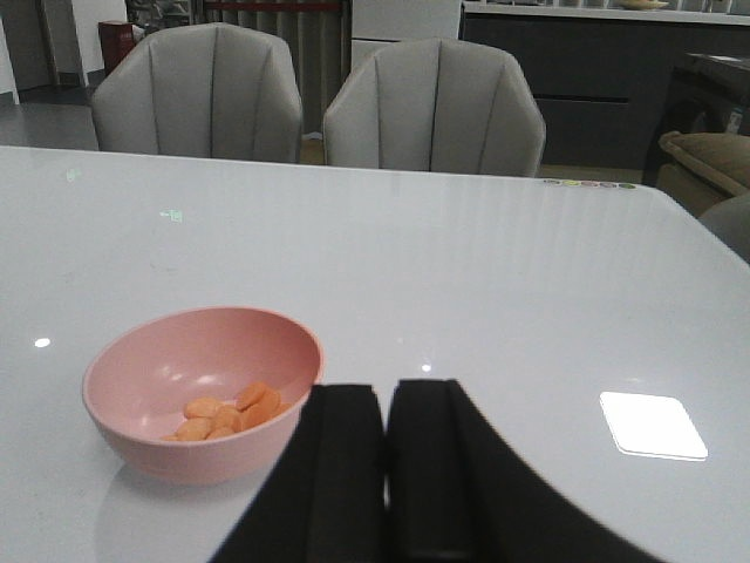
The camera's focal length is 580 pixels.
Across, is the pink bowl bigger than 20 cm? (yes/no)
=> no
